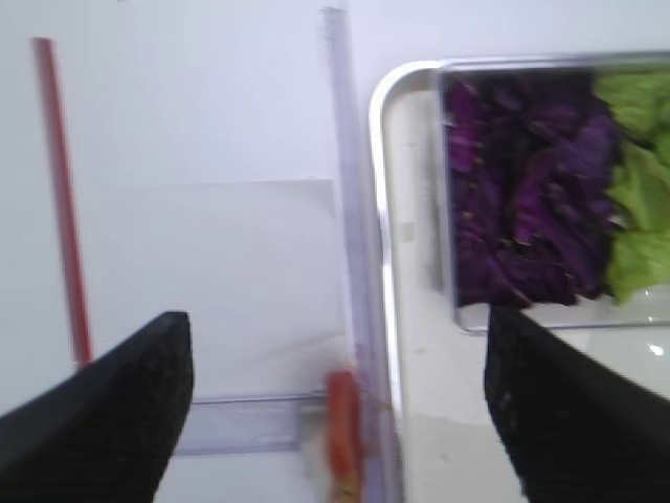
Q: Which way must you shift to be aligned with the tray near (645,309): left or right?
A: right
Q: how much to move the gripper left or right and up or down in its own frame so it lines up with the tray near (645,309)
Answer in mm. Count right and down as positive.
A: [184, 87]
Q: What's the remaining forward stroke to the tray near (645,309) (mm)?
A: 164
